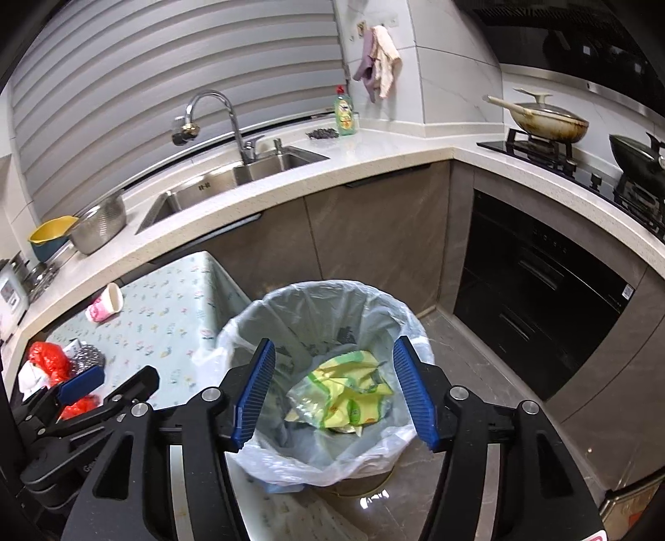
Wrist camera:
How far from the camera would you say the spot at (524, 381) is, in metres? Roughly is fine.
Around 0.74 m.
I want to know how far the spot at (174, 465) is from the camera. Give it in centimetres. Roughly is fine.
17 cm or so.
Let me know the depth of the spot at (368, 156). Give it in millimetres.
632 mm.
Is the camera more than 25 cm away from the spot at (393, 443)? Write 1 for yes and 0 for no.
0
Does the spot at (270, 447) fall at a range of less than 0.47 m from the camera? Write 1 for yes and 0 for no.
1
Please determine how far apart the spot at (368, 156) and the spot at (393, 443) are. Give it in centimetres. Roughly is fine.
~65 cm
